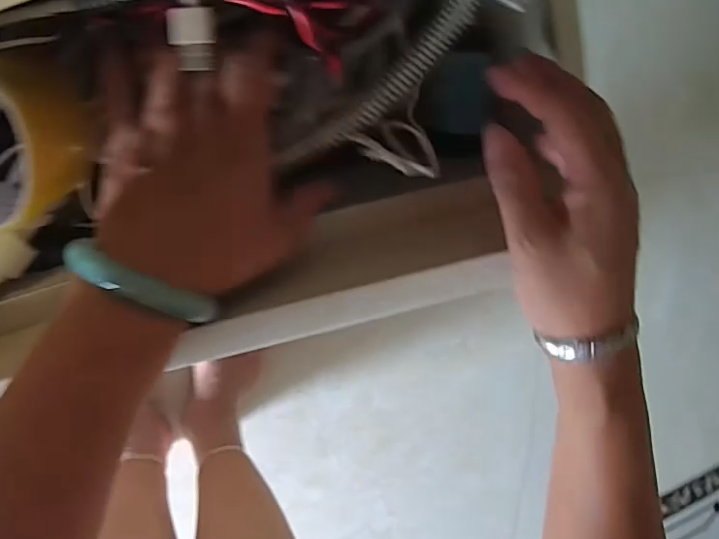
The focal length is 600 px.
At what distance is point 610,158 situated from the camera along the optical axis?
235 mm

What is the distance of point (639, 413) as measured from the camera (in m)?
0.25

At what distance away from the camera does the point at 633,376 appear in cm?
24.7

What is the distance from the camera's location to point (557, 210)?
24.3 centimetres

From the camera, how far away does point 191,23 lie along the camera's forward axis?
0.776 ft

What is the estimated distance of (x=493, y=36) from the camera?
33.1cm

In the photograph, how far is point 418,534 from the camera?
39.07 inches

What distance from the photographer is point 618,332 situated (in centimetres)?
23.7
